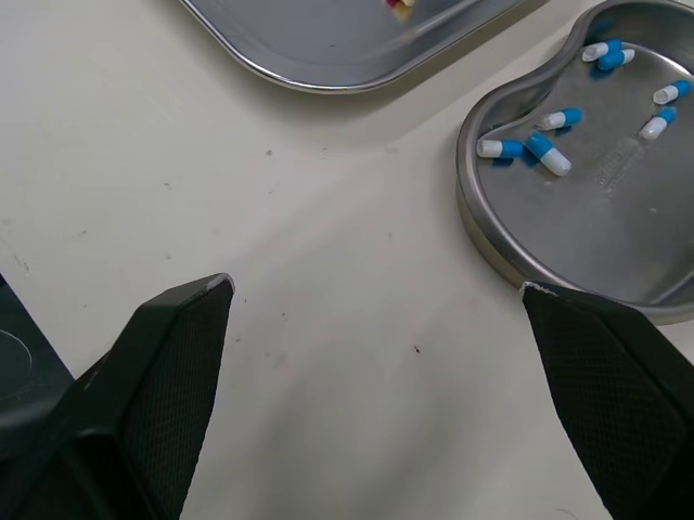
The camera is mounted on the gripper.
point <563, 180> z distance from camera ... 186 mm.
point <127, 15> depth estimate ... 197 mm.
closest between point <425, 469> and point <448, 255> ... Point <425, 469>.
point <425, 469> / point <563, 180> distance ... 135 mm.
lens-to-point <210, 148> distance ... 176 mm.
